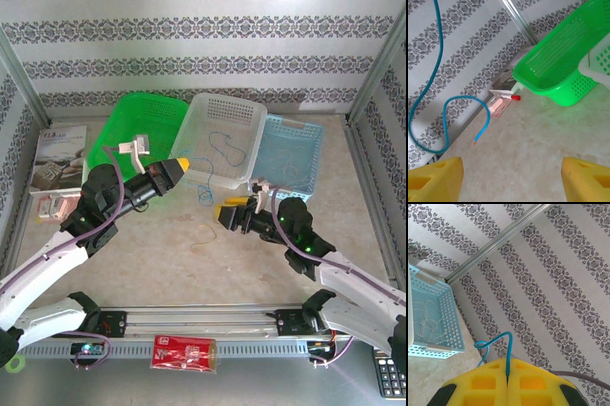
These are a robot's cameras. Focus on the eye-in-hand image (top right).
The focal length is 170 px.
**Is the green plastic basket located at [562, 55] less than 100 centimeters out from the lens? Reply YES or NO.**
YES

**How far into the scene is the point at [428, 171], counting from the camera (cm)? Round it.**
~7 centimeters

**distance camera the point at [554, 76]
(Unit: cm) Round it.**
~53 centimeters

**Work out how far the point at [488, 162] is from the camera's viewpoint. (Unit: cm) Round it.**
~46 centimeters

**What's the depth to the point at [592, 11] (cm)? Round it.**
~53 centimeters

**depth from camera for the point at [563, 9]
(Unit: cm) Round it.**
~63 centimeters

